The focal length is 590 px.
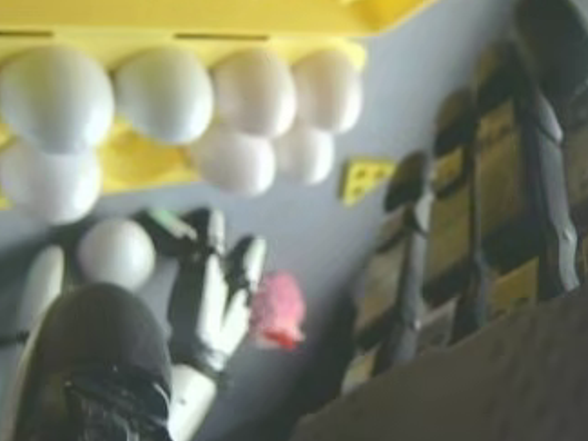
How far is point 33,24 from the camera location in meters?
0.228

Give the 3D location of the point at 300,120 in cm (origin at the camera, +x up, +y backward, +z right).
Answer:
(5.4, -33.0, 0.4)

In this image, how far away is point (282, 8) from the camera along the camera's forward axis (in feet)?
0.951

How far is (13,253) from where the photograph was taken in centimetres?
37.4

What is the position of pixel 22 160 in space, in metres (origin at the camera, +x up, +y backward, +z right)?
(0.024, -0.269, -0.109)

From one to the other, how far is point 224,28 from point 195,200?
0.550 feet

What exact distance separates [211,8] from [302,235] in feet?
0.914

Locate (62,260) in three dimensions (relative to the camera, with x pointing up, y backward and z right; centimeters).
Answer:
(-2.4, -39.0, -13.6)

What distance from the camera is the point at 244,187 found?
1.081 ft

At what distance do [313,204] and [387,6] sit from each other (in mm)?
213

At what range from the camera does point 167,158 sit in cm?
33.5

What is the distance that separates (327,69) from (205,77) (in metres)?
0.068

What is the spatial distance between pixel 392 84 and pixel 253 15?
165mm

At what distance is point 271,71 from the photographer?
0.293 metres

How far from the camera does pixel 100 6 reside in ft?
0.805

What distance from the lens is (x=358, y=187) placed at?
49.4 cm

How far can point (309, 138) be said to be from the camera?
1.114 feet
